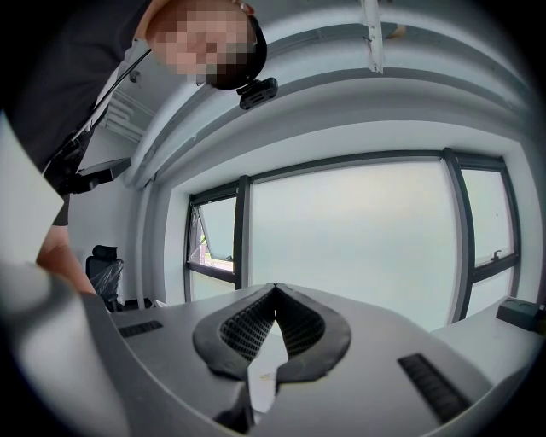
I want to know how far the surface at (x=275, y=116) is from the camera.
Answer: 69.5 cm.
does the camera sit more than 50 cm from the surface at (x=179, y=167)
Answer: Yes.
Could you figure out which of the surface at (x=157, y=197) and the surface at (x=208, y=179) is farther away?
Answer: The surface at (x=157, y=197).
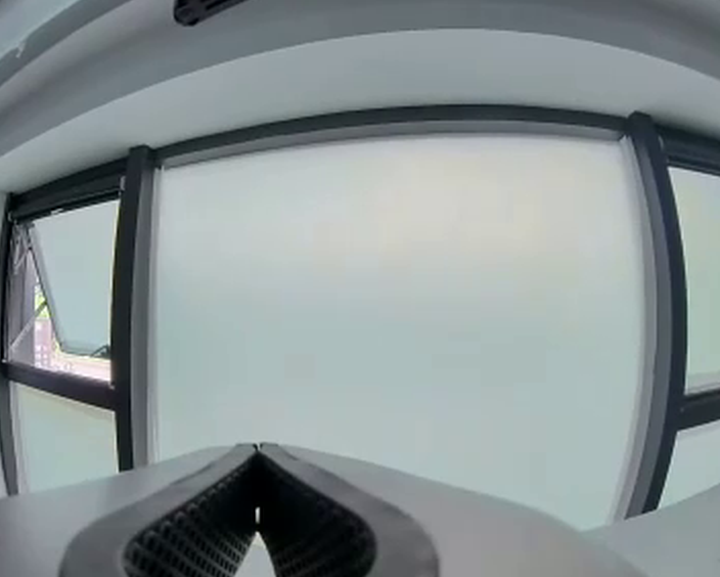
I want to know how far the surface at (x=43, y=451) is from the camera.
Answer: 81.2 cm.
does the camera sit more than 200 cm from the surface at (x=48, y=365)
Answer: No.
